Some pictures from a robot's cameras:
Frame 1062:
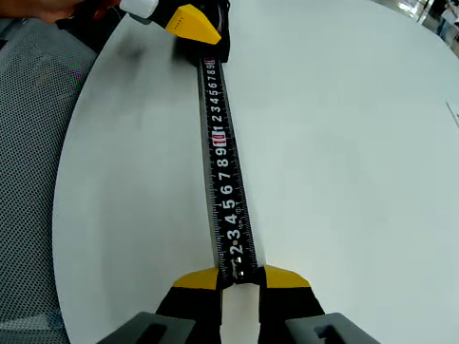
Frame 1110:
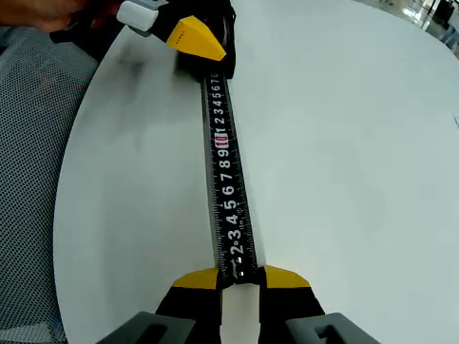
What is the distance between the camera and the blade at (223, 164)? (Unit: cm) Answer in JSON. {"estimate_cm": 13.3}
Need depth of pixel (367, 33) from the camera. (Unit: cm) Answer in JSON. {"estimate_cm": 21.6}
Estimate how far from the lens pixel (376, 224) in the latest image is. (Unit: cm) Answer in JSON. {"estimate_cm": 12.5}
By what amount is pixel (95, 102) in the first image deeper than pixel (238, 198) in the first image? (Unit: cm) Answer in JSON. {"estimate_cm": 7.3}
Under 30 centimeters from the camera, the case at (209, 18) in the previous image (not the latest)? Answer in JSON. {"estimate": true}
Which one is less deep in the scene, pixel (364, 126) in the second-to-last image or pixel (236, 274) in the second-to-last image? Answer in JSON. {"estimate": "pixel (236, 274) in the second-to-last image"}
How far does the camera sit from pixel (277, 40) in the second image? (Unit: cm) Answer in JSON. {"estimate_cm": 20.3}
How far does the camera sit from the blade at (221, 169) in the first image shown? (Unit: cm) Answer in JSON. {"estimate_cm": 12.9}
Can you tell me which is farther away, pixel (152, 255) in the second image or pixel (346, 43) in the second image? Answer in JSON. {"estimate": "pixel (346, 43) in the second image"}
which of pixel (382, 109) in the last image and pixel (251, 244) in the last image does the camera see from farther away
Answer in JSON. {"estimate": "pixel (382, 109) in the last image"}
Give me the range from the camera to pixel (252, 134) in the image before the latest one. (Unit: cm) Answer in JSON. {"estimate_cm": 15.6}
